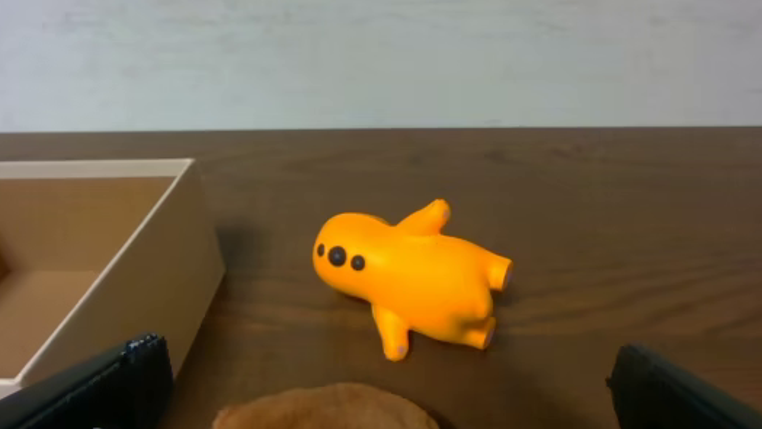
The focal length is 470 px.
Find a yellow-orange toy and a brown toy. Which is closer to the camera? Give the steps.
Yellow-orange toy: at (425, 274), depth ≈ 28.9 cm
Brown toy: at (341, 425), depth ≈ 17.8 cm
Comparison: 17.8 < 28.9
Answer: brown toy
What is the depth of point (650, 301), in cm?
33.9
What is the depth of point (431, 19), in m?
0.543
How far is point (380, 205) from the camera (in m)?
0.462
